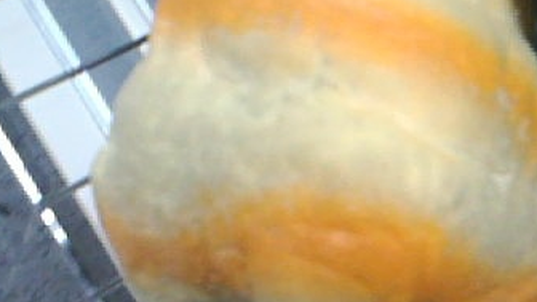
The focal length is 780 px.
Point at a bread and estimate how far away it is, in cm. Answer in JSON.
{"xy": [334, 162], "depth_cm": 9.4}
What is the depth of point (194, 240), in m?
0.103
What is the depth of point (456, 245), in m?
0.097
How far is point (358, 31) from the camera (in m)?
0.097
